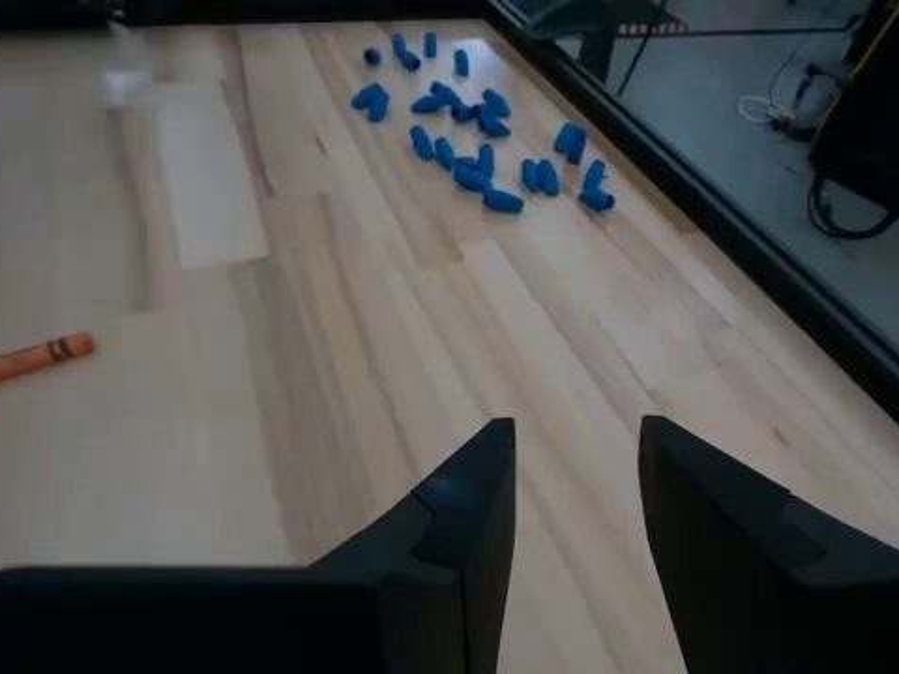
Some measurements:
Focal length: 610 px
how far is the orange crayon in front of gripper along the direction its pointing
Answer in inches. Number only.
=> 5.0
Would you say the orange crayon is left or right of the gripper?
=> left
